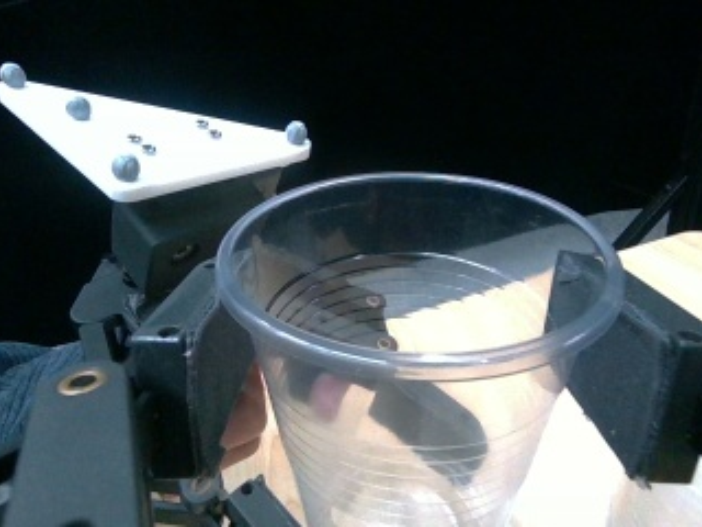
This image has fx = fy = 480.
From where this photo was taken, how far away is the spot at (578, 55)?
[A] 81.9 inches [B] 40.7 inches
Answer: B
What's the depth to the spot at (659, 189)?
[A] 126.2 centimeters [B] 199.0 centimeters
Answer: A
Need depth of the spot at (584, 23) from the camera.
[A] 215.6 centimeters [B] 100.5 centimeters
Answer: B
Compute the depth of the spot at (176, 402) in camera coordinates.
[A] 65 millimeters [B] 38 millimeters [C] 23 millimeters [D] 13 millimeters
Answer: A
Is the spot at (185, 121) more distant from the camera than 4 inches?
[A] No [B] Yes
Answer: B
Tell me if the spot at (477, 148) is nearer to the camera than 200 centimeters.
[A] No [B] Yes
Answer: B
